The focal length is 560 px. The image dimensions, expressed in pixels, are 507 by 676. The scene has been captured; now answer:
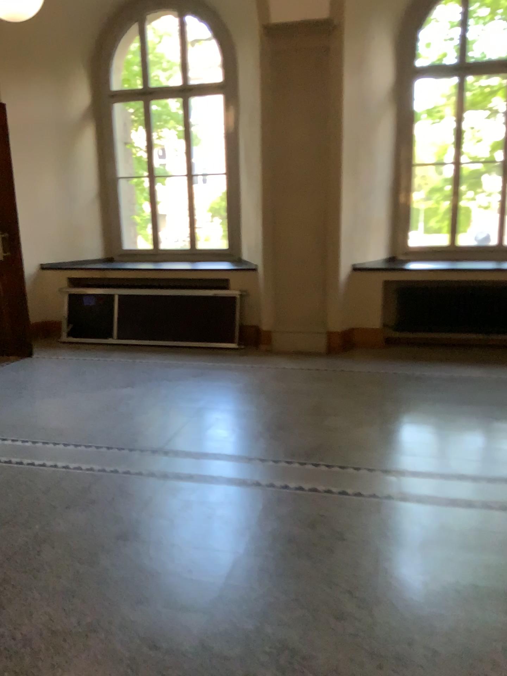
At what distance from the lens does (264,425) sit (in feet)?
13.0

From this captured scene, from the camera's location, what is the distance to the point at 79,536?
2.63 meters

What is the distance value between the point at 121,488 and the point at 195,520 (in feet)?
1.84

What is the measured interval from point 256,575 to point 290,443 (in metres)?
1.38

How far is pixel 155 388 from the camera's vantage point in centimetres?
487

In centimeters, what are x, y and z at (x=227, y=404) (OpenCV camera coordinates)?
(-20, 58, 444)

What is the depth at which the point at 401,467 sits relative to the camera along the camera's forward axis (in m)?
3.27

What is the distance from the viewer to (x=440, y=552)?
2451 mm

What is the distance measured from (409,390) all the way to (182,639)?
10.4 feet

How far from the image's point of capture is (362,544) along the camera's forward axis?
252 cm

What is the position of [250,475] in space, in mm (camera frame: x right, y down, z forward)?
(-9, 834, 3213)

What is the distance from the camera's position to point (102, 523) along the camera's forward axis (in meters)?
2.74

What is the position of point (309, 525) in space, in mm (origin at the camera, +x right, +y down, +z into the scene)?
(272, 937, 2680)

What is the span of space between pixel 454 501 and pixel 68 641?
1.93m

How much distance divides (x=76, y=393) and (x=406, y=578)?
3304 mm

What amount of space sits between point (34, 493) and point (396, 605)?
1.97 m

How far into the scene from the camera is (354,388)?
4.79 m

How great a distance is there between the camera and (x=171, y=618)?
2088 millimetres
